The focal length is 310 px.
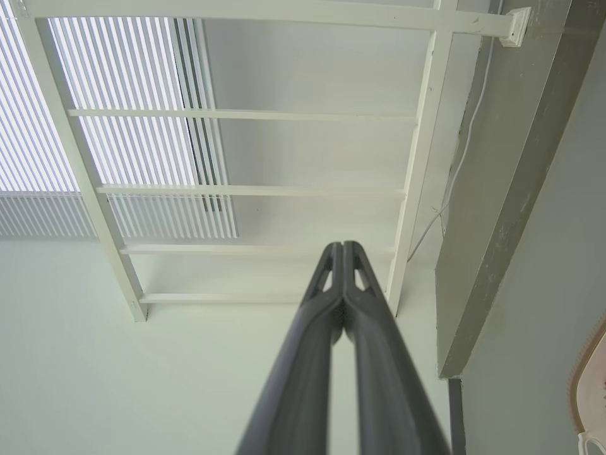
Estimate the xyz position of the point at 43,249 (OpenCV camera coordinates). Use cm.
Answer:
(-99.5, 8.4, 124.9)

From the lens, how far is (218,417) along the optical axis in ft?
3.24

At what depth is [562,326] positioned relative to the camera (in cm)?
56.3

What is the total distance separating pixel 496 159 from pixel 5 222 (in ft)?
5.68

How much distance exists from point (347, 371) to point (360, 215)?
0.53 metres

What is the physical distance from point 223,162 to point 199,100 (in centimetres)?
17.8

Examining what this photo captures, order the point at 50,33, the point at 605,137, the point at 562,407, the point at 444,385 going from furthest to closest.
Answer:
the point at 444,385 → the point at 50,33 → the point at 562,407 → the point at 605,137

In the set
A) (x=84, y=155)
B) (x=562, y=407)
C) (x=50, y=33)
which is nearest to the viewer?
(x=562, y=407)

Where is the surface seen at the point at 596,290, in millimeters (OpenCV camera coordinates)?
(518, 112, 484)

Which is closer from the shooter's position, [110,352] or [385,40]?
[385,40]

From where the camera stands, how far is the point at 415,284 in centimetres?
107.7

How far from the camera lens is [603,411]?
0.36 metres

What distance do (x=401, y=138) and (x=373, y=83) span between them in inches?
7.78

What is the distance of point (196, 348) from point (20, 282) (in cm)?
73.5

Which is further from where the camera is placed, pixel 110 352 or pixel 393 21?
pixel 110 352

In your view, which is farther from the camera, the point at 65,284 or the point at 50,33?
the point at 65,284

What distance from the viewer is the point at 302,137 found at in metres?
1.00

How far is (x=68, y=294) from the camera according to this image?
1177 millimetres

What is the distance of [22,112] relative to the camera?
1.02 metres

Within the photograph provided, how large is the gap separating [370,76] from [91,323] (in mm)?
1250

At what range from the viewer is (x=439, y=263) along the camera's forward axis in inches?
40.95

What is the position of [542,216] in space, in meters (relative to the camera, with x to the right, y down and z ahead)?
(0.525, -0.024, 0.620)

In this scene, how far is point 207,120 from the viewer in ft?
2.81
